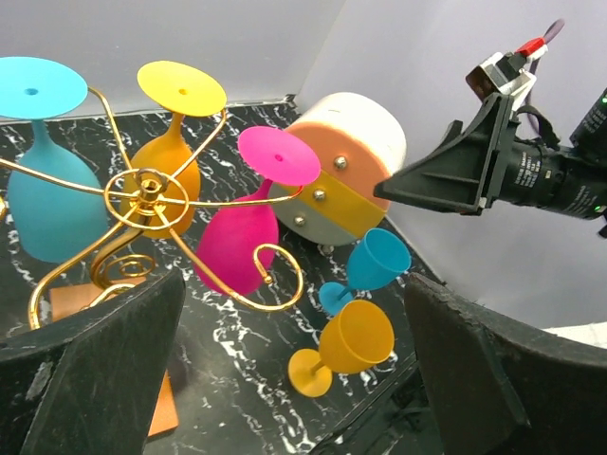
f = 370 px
What depth does the camera see the spot at (171, 440) at? Measure in millimetres. Reply in plain English.
=> Estimated at 449 millimeters.
What depth does the camera see the spot at (505, 342) at? Measure in millimetres. Reply in plain English.
=> Estimated at 77 millimeters.
What depth does the camera see the spot at (490, 211) at? Measure in millimetres. Reply in plain English.
=> Estimated at 784 millimeters.
What depth does the camera see the spot at (314, 206) at? Measure in millimetres. Reply in plain English.
=> Estimated at 663 millimeters.
What depth does the camera see the spot at (532, 227) at? Measure in millimetres. Reply in plain English.
=> Estimated at 731 millimeters.
What depth does the camera see the spot at (222, 318) at? Measure in millimetres. Reply in plain English.
=> Estimated at 574 millimeters.
Estimate, in the real 3D scene, the distance from the spot at (222, 318) to the spot at (490, 211). Measure in millimetres. Reply in plain English.
=> Roughly 594 millimeters in a straight line.
